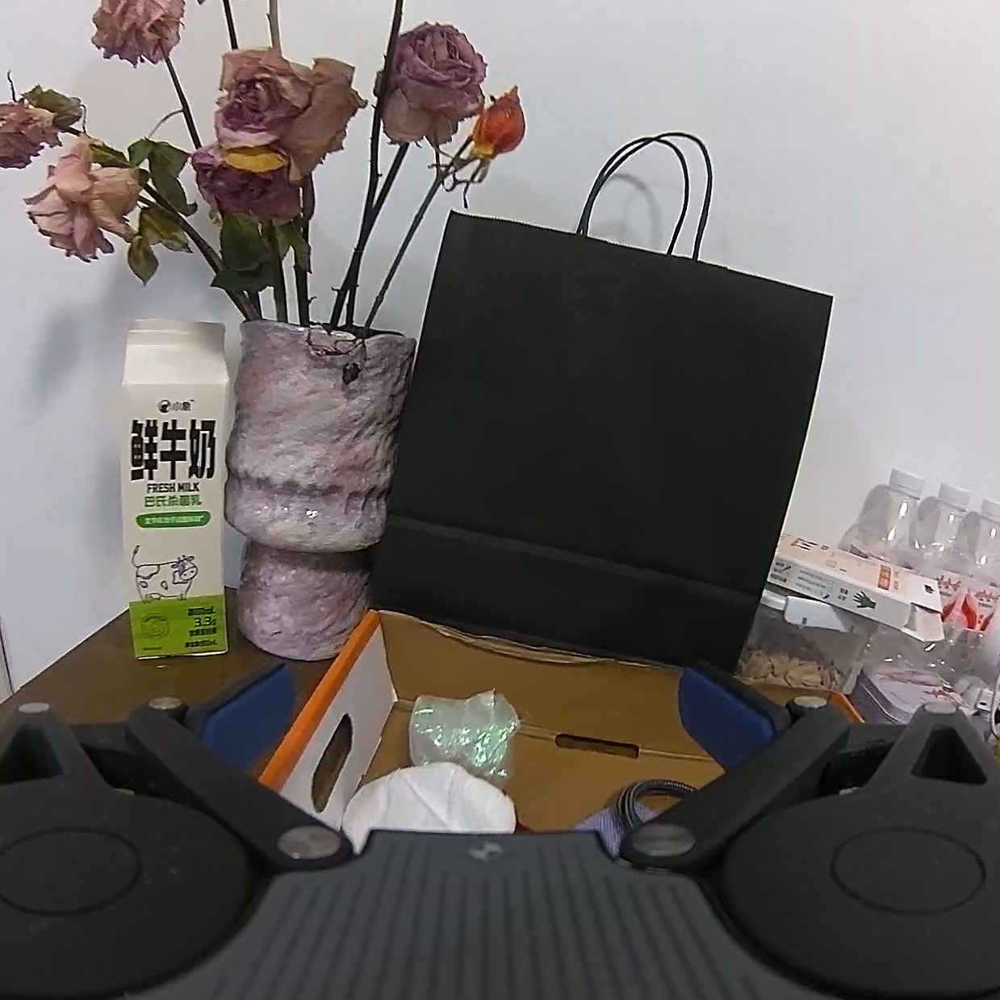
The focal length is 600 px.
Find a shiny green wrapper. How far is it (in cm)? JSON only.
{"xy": [467, 728], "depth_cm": 30.5}
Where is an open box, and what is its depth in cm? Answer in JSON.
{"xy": [362, 684], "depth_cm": 33.5}
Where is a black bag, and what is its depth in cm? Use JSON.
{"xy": [604, 433], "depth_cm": 36.5}
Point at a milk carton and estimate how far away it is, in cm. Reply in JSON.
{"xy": [177, 490], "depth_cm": 35.9}
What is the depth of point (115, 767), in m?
0.078
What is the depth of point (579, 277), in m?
0.346
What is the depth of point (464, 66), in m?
0.249
